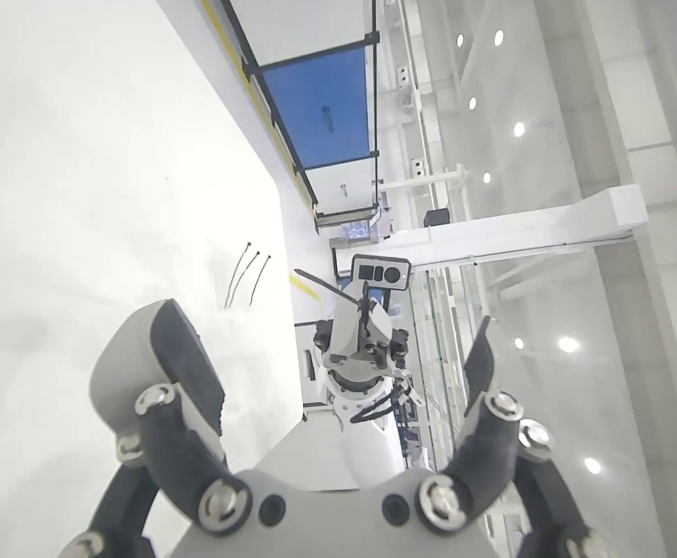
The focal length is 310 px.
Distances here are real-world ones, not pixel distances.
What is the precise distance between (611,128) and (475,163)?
219.0cm

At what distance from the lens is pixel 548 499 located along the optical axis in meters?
0.064

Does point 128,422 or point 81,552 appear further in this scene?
point 128,422

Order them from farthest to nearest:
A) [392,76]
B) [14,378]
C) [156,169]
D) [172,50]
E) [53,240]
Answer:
[392,76] > [172,50] > [156,169] > [53,240] > [14,378]

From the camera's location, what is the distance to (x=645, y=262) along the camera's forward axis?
236.2 cm

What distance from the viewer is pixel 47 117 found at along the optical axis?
0.669ft

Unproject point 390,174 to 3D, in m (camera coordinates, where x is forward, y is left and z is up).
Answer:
(4.918, -0.839, 1.667)

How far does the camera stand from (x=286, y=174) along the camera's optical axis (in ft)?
10.397

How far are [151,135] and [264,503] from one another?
1.223 feet

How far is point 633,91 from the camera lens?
8.063ft

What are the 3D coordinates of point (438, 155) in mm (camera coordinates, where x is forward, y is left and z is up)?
(5036, -1638, 2005)

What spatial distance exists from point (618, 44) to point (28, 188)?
3.900 m

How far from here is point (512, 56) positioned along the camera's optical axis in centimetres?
366.3

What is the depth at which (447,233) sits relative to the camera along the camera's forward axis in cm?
333.6

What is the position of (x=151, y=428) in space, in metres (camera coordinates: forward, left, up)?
(0.068, 0.046, -0.036)

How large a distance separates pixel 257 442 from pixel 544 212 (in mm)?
3486

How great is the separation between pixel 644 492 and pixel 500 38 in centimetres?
511.1

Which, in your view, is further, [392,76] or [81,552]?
[392,76]

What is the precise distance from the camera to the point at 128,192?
10.74 inches

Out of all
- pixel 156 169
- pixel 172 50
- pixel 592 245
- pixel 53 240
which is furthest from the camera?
pixel 592 245

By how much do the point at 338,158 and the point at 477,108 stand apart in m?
2.581

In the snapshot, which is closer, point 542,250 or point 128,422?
point 128,422

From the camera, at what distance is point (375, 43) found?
2.143 m
